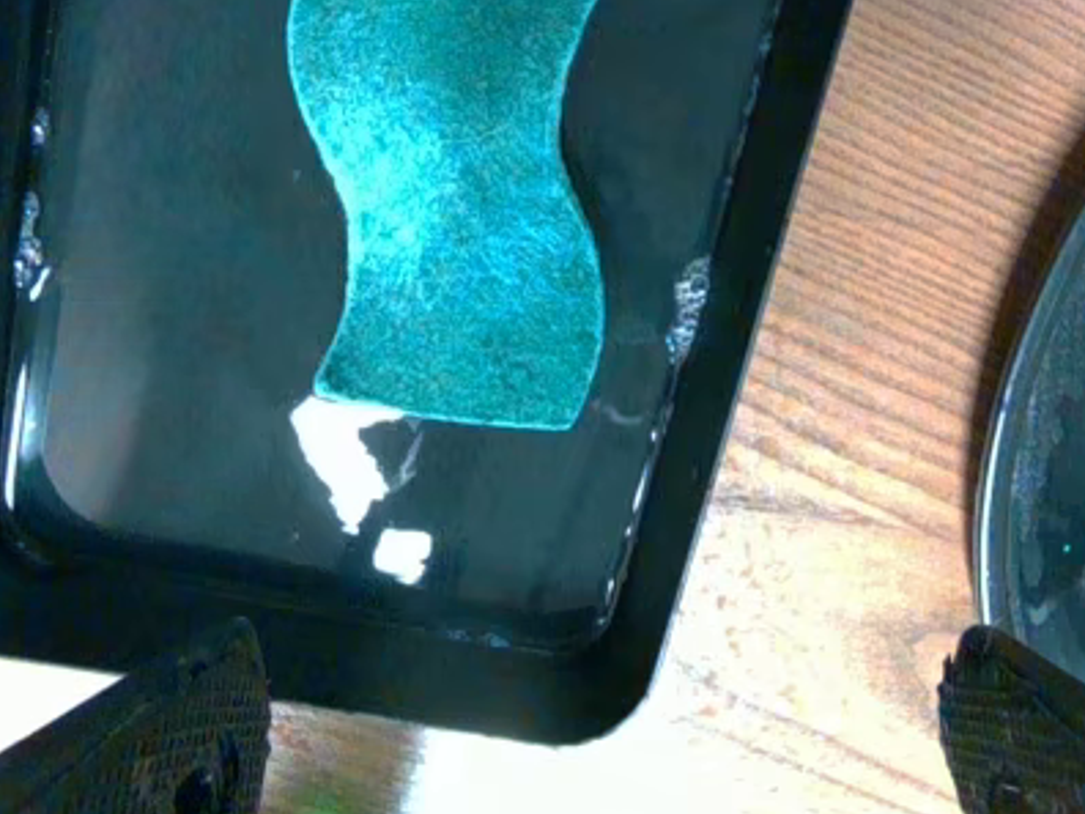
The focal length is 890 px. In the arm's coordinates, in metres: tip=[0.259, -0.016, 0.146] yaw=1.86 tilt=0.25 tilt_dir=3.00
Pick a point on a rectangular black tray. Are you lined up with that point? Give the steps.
Rectangular black tray: pixel (31, 579)
Spot straight below the gripper: (545, 369)
Offset right in the image ~ -0.138 m
Offset up in the image ~ -0.059 m
Image right, in the arm's axes = (cos(yaw), sin(yaw)) = (cos(1.86), sin(1.86)) = (-0.285, 0.958)
Image up, in the arm's axes = (-sin(yaw), cos(yaw)) = (-0.958, -0.285)
Move = offset right * image right + offset up * image up = -0.138 * (-0.285, 0.958) + (-0.059) * (-0.958, -0.285) = (0.096, -0.115) m
Target = tip + move = (0.259, -0.016) + (0.096, -0.115) = (0.355, -0.131) m
Distance to move = sqrt(0.096**2 + (-0.115)**2) = 0.150 m
Lined up (within 0.02 m)? 0.150 >= 0.02, so no
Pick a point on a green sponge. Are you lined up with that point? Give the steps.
Green sponge: pixel (445, 4)
Spot straight below the gripper: (545, 369)
Offset right in the image ~ -0.023 m
Offset up in the image ~ 0.088 m
Image right, in the arm's axes = (cos(yaw), sin(yaw)) = (cos(1.86), sin(1.86)) = (-0.285, 0.958)
Image up, in the arm's axes = (-sin(yaw), cos(yaw)) = (-0.958, -0.285)
Move = offset right * image right + offset up * image up = -0.023 * (-0.285, 0.958) + 0.088 * (-0.958, -0.285) = (-0.078, -0.047) m
Target = tip + move = (0.259, -0.016) + (-0.078, -0.047) = (0.181, -0.063) m
Distance to move = sqrt((-0.078)**2 + (-0.047)**2) = 0.091 m
Lined up (within 0.02 m)? 0.091 >= 0.02, so no
